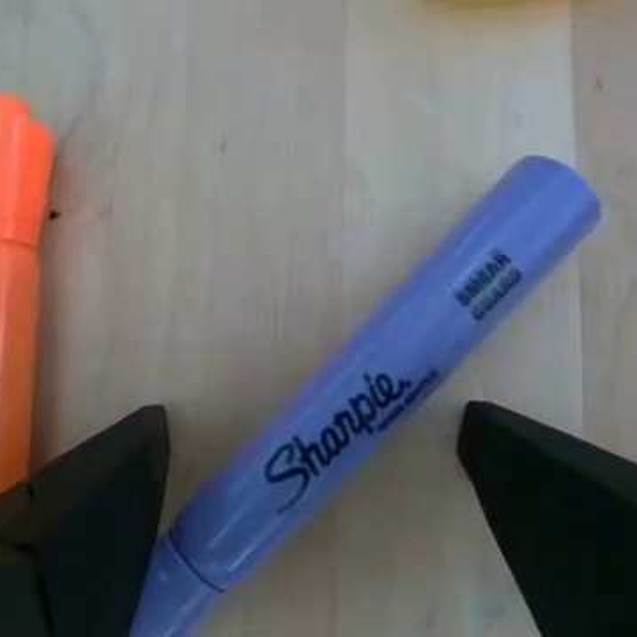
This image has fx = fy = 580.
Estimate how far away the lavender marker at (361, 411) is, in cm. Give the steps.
Physical span ~ 1.4 cm
Opposite edges: (321, 371), (387, 436)
Span in pixels = sqrt((387 - 321)**2 + (436 - 371)**2) = 93 px
Depth = focal length * physical span / span in pixels = 580 * 1.4 / 93 = 8.7 cm
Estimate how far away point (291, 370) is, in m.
0.104
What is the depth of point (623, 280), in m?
0.102
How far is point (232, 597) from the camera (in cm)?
10.2
